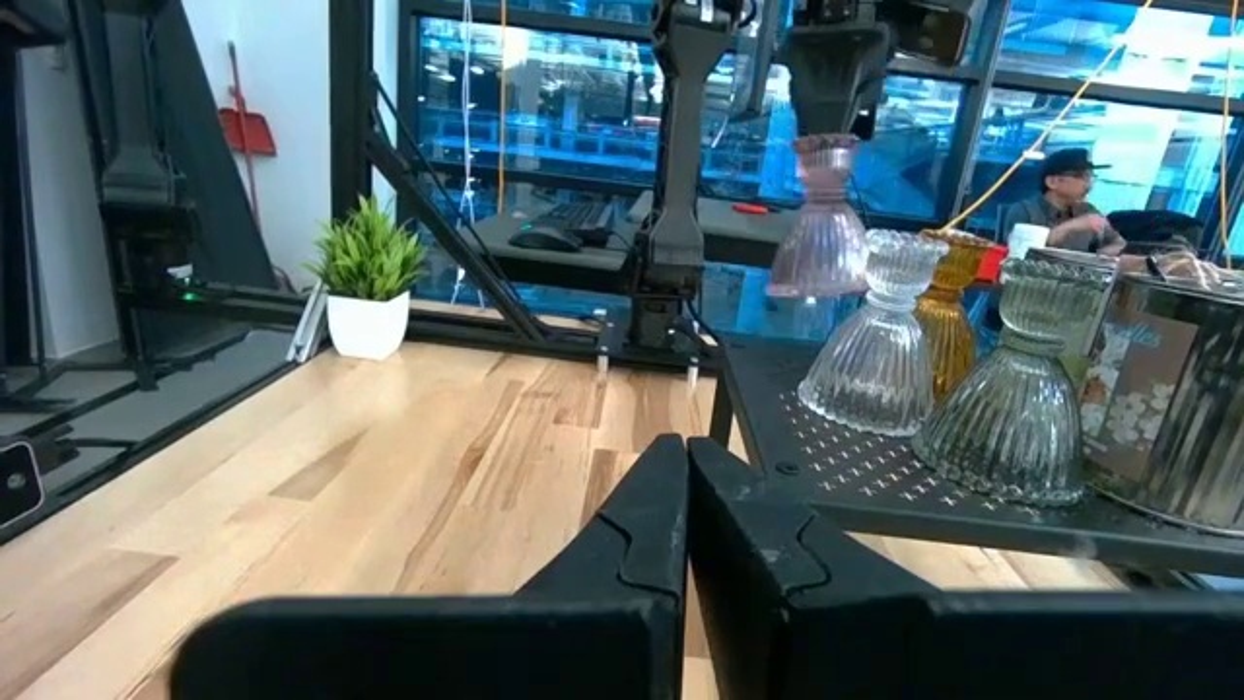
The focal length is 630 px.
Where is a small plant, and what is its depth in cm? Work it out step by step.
Location: (370, 269)
Edge pixels: (335, 295), (396, 224)
Apparent span = sqrt((396 - 335)**2 + (295 - 224)**2) = 94 px
Actual span ~ 9.9 cm
Depth = focal length * actual span / apparent span = 630 * 9.9 / 94 = 66.4 cm
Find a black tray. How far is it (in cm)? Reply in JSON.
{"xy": [840, 467], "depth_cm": 26.2}
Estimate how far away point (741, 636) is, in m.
0.072
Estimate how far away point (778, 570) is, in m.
0.062
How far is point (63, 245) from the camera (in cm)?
219.0
